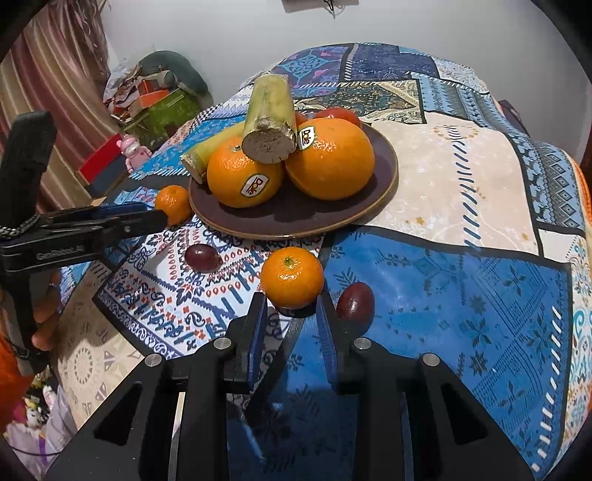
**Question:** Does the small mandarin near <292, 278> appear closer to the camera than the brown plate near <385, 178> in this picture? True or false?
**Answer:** true

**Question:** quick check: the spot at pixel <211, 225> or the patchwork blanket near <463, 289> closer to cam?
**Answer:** patchwork blanket near <463, 289>

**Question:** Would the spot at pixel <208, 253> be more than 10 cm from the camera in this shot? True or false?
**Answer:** true

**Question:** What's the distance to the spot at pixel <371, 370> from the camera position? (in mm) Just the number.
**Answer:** 63

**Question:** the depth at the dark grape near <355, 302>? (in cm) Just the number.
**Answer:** 11

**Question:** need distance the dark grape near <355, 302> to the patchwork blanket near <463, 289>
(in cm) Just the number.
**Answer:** 7

